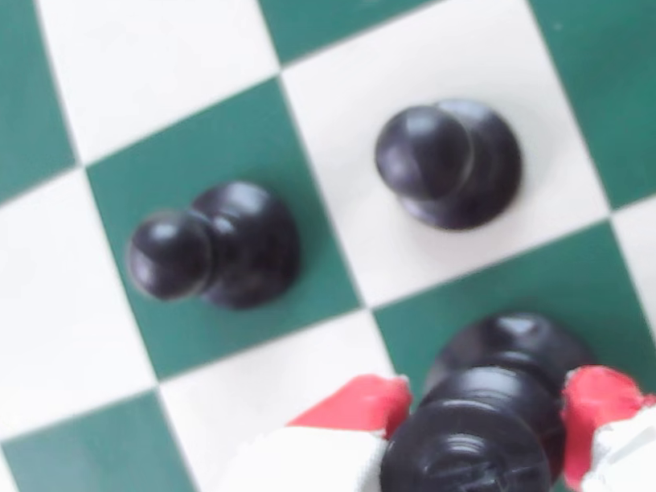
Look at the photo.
Find the distance between the green square seen at (584, 283) and the camera.
13.6 centimetres
Is the spot at (212, 256) more than 20 centimetres from where the picture was taken?
nope
For this image, determine the depth of the spot at (227, 50).
15.0 centimetres
the depth at the spot at (253, 306)?
14.8 centimetres
Where along the depth axis is the spot at (332, 107), counting from the camera?
14.5 centimetres
